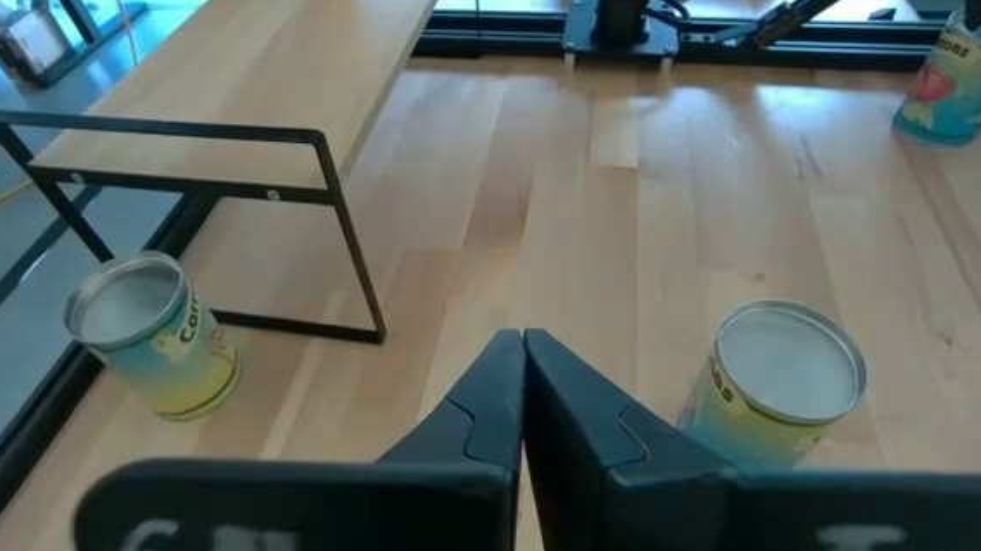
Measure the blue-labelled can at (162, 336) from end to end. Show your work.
Actual size ~ 11.2 cm
Opposite edges: (99, 273), (223, 398)
Size in the image = sqrt((223 - 99)**2 + (398 - 273)**2) = 176 px
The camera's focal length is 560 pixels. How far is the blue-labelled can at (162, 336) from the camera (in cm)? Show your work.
Distance from the camera = focal length * actual size / size in the image = 560 * 11.2 / 176 = 35.6 cm
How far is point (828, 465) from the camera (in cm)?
32.9
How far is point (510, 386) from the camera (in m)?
0.079
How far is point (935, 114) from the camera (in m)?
0.496
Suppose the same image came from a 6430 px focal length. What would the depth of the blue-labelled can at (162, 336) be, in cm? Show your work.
Distance from the camera = focal length * actual size / size in the image = 6430 * 11.2 / 176 = 409.2 cm
